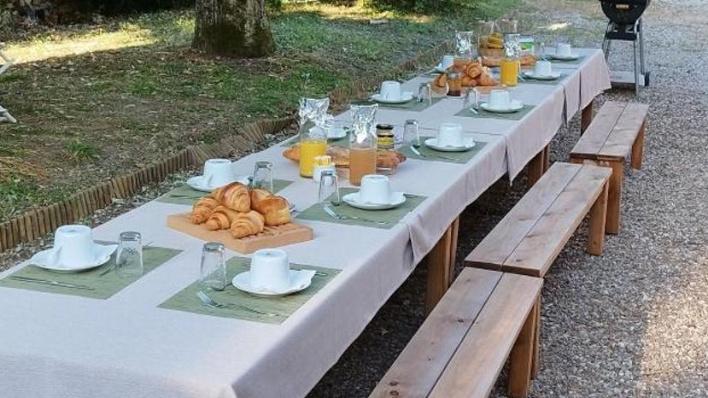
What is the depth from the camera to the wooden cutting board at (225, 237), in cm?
292.2
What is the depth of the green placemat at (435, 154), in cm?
396.7
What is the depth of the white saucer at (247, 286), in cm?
257.0
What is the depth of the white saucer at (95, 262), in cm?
270.1
